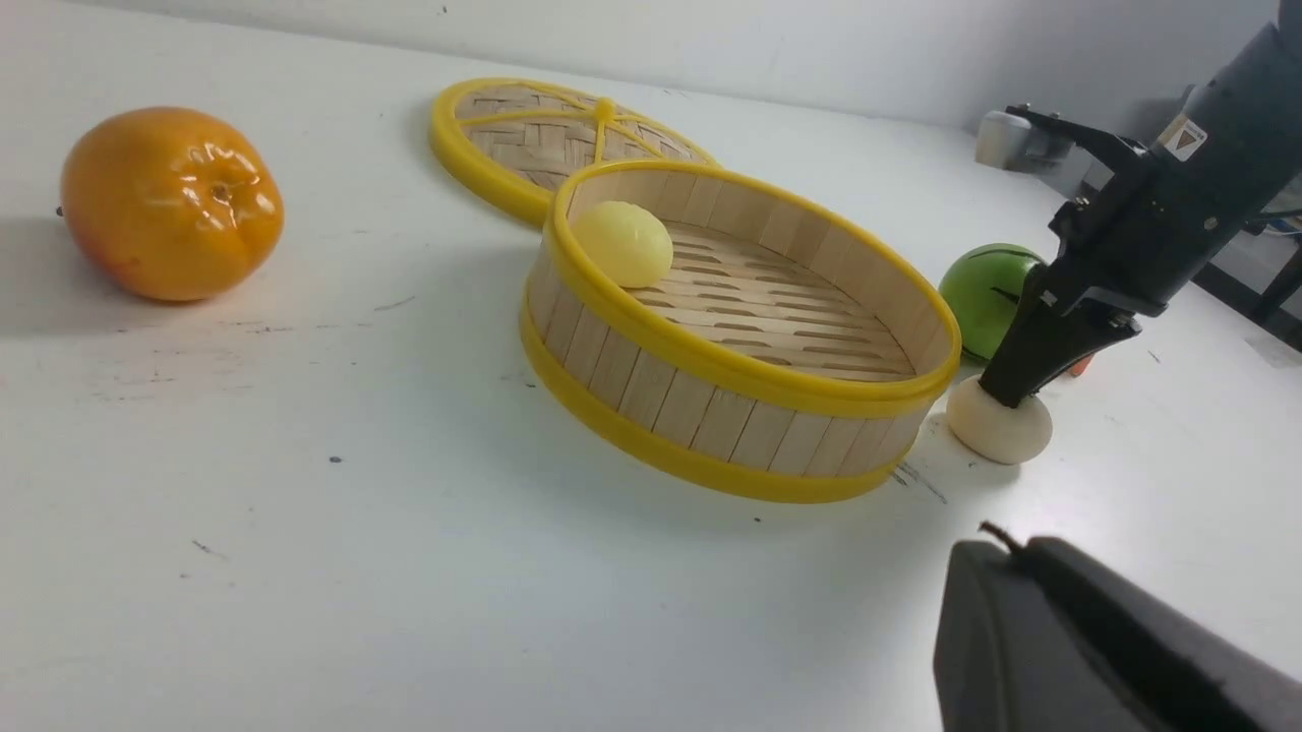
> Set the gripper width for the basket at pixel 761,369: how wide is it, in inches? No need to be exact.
About 8 inches
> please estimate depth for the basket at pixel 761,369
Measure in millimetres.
About 380 millimetres
